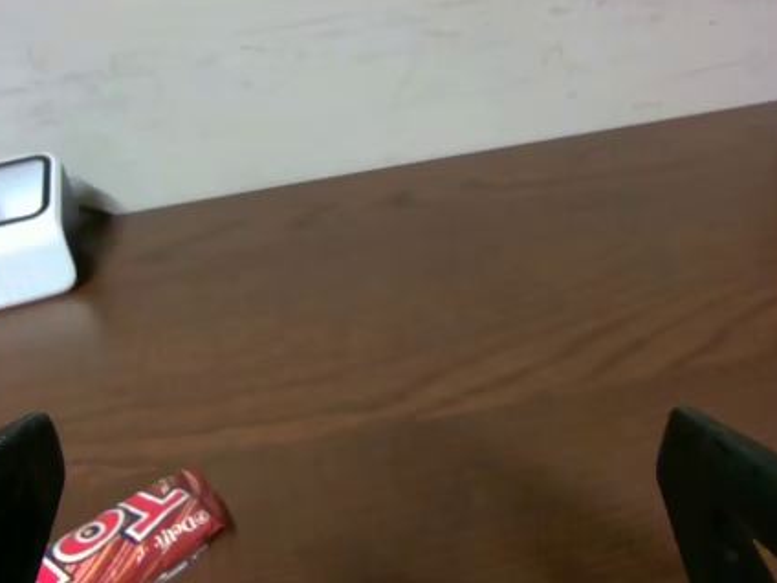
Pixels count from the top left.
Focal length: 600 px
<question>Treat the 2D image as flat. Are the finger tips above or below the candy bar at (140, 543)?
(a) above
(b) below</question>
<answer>a</answer>
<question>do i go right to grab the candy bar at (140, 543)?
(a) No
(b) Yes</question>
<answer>a</answer>
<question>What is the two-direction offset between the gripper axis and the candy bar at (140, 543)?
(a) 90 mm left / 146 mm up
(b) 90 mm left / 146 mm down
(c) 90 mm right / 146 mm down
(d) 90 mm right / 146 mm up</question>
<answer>b</answer>
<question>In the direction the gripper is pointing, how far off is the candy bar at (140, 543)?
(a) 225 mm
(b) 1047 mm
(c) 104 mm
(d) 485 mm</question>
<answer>c</answer>
